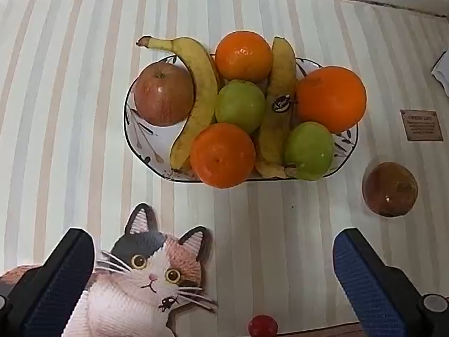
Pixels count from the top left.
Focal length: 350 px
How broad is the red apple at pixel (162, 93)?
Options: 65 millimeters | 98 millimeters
65 millimeters
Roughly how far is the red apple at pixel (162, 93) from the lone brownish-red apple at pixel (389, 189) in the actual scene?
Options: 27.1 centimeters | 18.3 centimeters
27.1 centimeters
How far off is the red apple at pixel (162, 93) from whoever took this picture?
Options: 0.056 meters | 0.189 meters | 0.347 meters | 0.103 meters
0.347 meters
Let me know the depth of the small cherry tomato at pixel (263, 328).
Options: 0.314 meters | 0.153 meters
0.314 meters
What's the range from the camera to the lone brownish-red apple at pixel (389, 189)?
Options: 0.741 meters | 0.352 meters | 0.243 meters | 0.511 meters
0.352 meters
